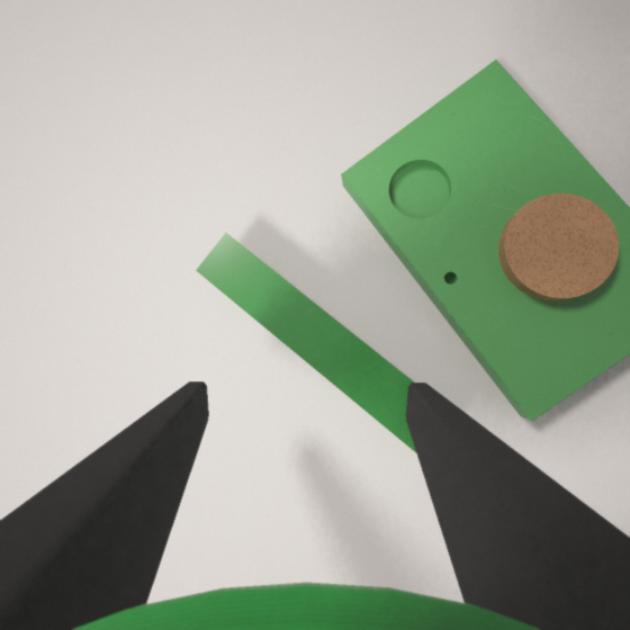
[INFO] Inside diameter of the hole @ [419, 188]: 0.9 in
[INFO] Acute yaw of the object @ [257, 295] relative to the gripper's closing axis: 39°
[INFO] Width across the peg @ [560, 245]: 1.5 in
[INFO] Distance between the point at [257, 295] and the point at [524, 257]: 3.8 in
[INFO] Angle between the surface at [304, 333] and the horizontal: 0°
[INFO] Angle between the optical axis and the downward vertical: 9°
